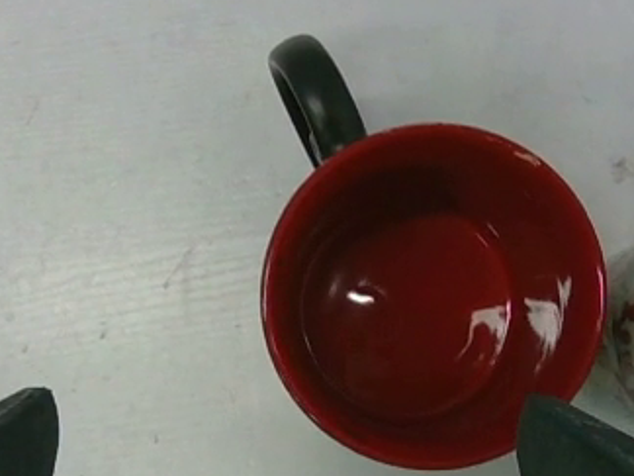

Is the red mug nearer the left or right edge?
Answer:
right
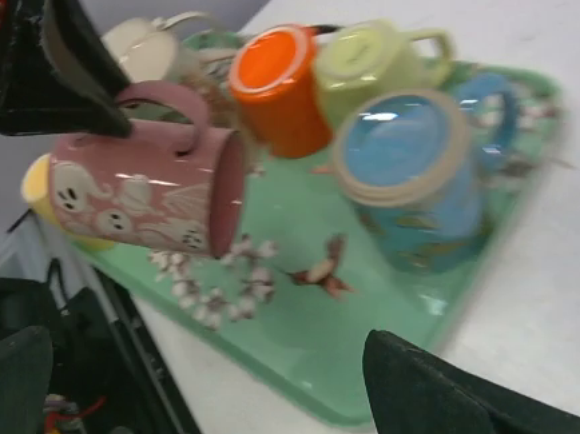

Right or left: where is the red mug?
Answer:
left
